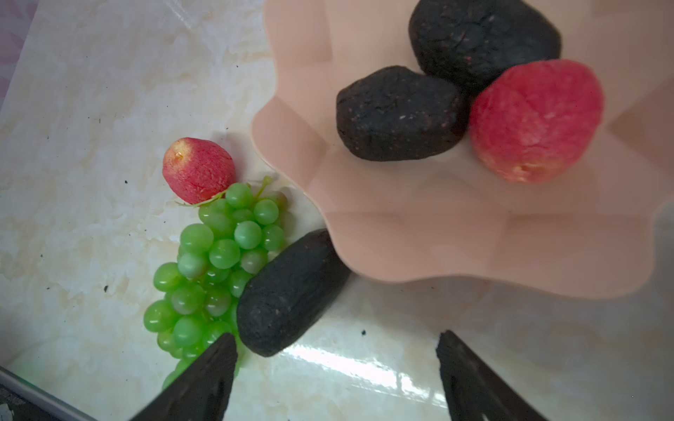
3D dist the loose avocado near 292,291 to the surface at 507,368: 142 millimeters
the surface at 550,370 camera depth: 143 millimeters
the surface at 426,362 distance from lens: 160 millimeters
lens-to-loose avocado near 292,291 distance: 143 millimeters
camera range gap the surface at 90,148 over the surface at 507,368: 142 millimeters
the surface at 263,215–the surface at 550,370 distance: 207 millimeters
